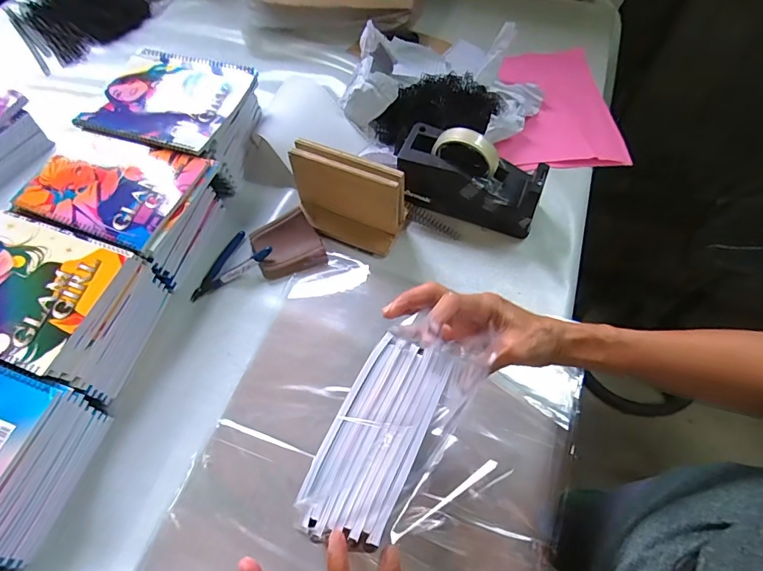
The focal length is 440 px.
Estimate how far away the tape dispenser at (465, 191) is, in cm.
61.4
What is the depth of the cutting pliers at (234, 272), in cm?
60.8
